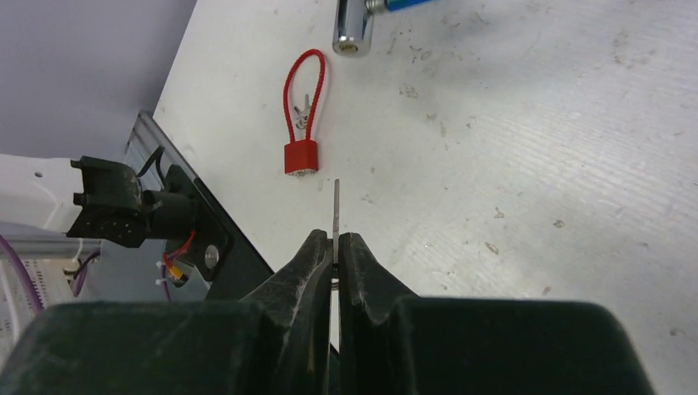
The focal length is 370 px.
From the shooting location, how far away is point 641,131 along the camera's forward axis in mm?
214

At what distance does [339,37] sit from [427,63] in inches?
4.36

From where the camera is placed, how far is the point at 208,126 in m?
0.519

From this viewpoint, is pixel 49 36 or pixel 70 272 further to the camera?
pixel 70 272

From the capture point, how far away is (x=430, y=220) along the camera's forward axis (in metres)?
0.290

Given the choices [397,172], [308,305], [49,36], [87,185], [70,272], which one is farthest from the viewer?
[70,272]

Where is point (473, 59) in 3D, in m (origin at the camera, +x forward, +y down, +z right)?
(0.284, -0.106, 0.096)

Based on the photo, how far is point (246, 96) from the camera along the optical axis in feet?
1.534

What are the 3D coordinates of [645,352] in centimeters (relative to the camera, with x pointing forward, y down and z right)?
(20.2, 8.4, 16.1)

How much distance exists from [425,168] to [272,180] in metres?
0.189

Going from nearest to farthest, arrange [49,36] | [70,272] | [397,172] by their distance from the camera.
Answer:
[397,172] < [49,36] < [70,272]

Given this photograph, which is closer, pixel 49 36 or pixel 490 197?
pixel 490 197

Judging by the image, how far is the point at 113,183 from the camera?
1.321 ft

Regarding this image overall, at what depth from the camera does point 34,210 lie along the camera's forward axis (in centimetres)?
34.5

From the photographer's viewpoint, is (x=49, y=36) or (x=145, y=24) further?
(x=145, y=24)

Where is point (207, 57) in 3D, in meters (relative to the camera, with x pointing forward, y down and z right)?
(0.546, -0.211, -0.213)

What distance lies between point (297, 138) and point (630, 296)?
309 mm

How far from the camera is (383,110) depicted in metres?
0.332

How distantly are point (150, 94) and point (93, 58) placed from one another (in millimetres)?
104

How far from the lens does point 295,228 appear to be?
0.383 metres

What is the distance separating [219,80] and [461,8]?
350 mm

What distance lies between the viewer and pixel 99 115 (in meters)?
0.629

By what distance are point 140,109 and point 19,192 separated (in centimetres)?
37.9
